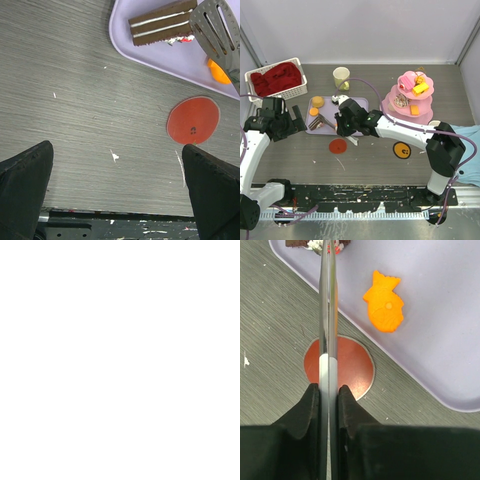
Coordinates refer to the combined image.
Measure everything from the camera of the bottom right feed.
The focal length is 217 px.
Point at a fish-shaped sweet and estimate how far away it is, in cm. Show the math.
Position in the image: (384, 307)
Opposite edges: (383, 274), (383, 332)
Size in pixels = 332 - 274 = 58 px
Actual size ≈ 5.8 cm
Distance = focal length × actual size / size in pixels = 217 × 5.8 / 58 = 21.7 cm
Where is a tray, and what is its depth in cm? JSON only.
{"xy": [474, 315], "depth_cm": 21.0}
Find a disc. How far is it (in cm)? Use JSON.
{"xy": [351, 364], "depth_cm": 25.3}
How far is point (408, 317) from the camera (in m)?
0.227
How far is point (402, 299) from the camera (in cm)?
22.6
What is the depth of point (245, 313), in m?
0.284
